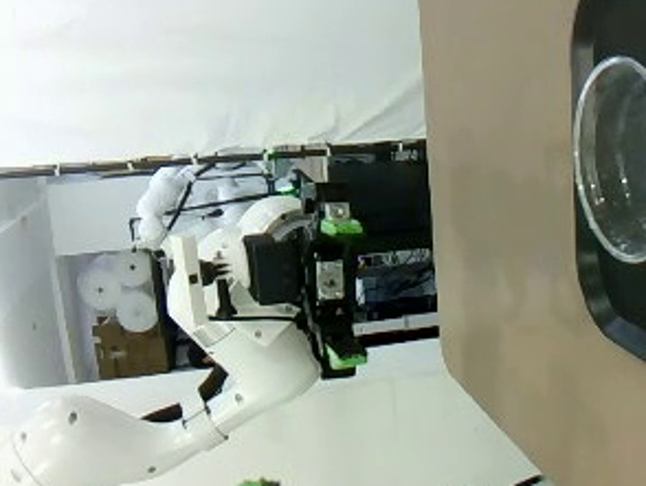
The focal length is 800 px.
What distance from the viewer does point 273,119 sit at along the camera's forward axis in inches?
99.60

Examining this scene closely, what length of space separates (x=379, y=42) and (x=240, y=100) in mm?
482

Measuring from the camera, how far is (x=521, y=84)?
67.9cm

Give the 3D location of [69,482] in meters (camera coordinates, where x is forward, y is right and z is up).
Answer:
(0.738, -0.259, -0.236)

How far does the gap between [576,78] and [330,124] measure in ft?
6.61

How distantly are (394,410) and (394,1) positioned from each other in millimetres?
1313

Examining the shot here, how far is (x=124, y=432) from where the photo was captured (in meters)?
0.77

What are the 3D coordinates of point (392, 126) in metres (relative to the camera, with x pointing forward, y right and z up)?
(2.557, 0.224, 0.383)

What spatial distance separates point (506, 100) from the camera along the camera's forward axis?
28.35 inches

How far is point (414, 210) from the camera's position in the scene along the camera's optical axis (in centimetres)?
298.1

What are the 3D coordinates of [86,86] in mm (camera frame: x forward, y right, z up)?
(2465, -781, 502)

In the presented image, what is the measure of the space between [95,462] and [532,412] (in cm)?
43.6

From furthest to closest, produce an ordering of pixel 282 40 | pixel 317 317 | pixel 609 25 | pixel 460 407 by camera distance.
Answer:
pixel 282 40
pixel 460 407
pixel 317 317
pixel 609 25

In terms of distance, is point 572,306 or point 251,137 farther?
point 251,137

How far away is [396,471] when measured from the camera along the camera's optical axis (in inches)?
74.60

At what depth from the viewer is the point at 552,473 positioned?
0.70m

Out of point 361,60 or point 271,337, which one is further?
point 361,60

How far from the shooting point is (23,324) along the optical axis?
16.552 feet

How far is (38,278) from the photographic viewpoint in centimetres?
547.3

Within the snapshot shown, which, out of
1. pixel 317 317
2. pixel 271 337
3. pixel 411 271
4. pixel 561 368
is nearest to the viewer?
pixel 317 317

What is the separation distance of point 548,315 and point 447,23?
0.37 m

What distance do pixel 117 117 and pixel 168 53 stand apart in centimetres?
26.6

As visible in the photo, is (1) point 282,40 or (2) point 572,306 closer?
(2) point 572,306
